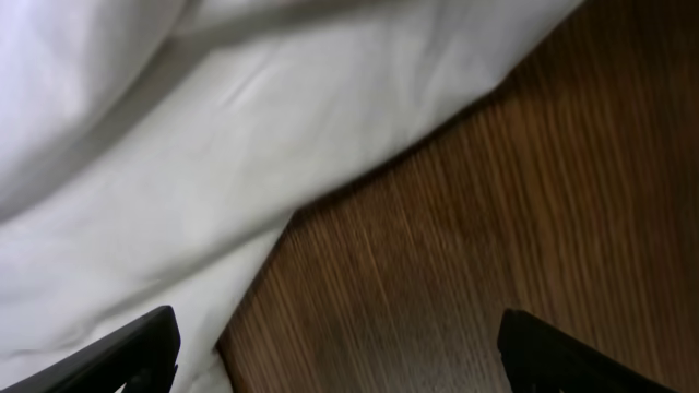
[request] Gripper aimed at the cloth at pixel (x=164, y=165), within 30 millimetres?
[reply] nope
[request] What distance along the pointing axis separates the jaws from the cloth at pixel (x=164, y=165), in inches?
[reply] 1.6 inches
